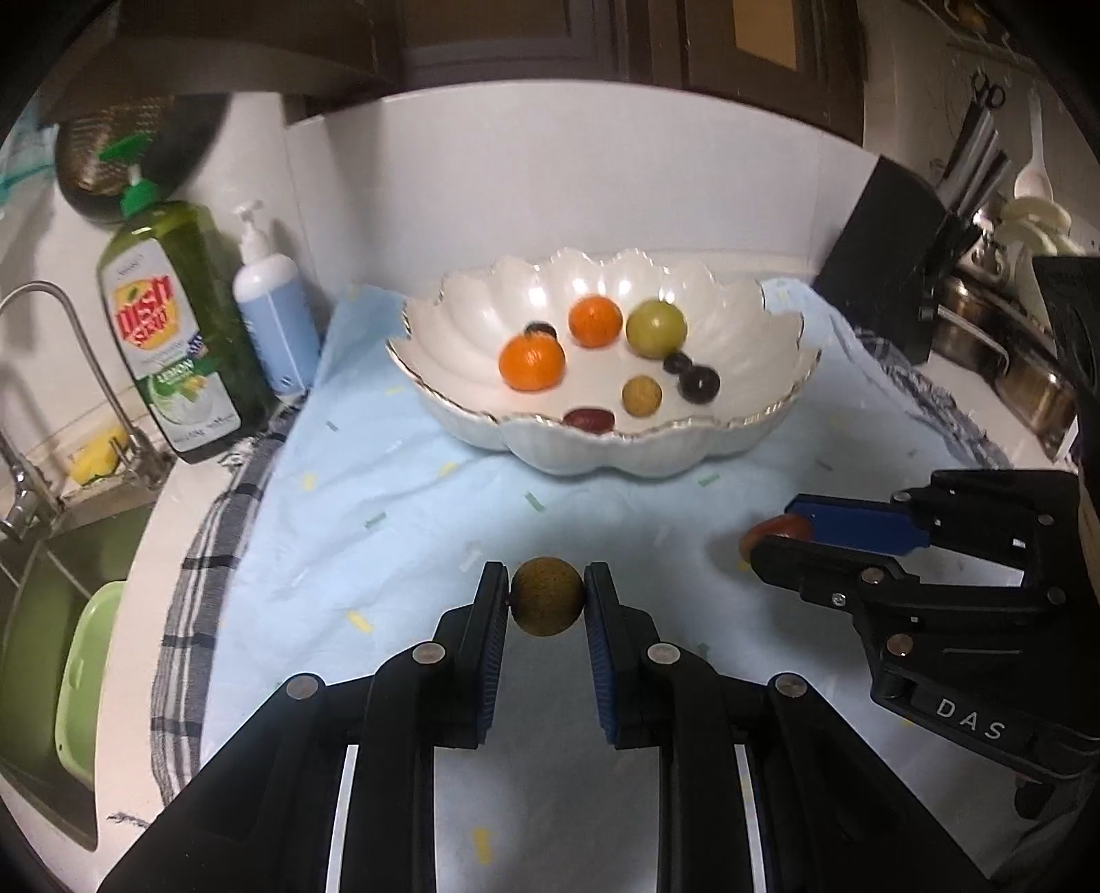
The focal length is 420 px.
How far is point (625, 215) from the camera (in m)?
0.365
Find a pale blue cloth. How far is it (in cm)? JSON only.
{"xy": [386, 521], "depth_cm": 22.0}
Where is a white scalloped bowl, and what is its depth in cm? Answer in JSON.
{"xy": [756, 426], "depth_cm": 18.5}
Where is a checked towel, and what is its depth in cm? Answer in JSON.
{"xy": [205, 549], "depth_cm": 20.6}
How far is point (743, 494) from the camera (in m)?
0.223
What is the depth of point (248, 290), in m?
0.250
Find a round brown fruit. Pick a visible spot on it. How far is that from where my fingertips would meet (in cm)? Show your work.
Where the fingertips would meet: at (543, 577), depth ≈ 13.1 cm
Round brown fruit: at (548, 596), depth ≈ 10.9 cm
Forward = object depth - fingertip depth = 10.9 - 13.1 = -2.2 cm
Right of the fingertips ≈ 0.1 cm
Down from the fingertips ≈ 0.0 cm
Straight-line distance = √(forward² + right² + down²) = √((-2.2)² + 0.1² + 0.0²) = 2.2 cm
